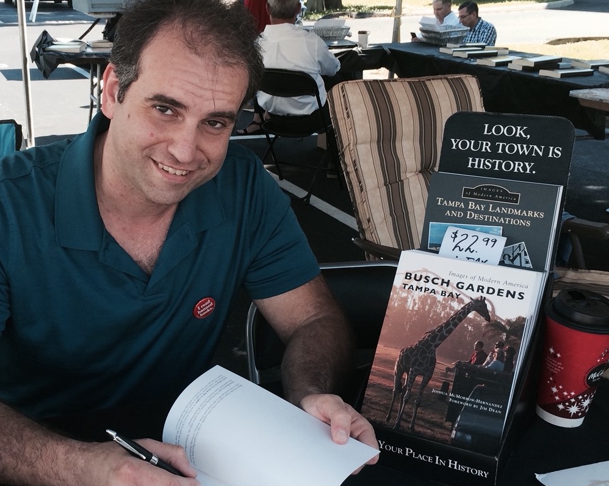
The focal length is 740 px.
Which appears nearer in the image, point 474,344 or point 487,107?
point 474,344

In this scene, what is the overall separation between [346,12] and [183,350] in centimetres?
1574

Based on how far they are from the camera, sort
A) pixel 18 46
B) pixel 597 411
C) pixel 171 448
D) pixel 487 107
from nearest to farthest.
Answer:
pixel 171 448 < pixel 597 411 < pixel 487 107 < pixel 18 46

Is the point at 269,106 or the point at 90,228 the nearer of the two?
the point at 90,228

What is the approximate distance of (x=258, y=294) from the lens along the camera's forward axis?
1704 millimetres

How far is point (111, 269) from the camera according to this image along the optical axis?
1.46 metres

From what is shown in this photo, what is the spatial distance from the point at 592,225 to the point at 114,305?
1856mm

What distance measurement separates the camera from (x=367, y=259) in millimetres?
3200

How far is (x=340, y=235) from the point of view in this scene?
469cm

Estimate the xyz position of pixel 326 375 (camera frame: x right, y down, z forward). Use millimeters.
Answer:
(43, 255, 1412)

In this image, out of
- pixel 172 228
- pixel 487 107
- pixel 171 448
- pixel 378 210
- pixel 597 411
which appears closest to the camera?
pixel 171 448

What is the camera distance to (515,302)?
3.57ft

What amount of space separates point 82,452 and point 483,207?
2.34 ft

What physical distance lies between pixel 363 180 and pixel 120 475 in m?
2.17

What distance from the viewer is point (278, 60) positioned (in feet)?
18.0

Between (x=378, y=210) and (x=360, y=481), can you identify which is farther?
(x=378, y=210)

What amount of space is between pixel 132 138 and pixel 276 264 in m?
0.44

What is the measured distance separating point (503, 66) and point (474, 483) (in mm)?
4716

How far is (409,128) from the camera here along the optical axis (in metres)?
3.14

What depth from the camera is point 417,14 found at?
17450 millimetres

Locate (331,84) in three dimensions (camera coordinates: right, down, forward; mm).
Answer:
(224, -1334, 6282)

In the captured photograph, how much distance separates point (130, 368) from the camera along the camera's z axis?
1.56 m

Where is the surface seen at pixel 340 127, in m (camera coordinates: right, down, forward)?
(0.14, -0.47, 3.02)
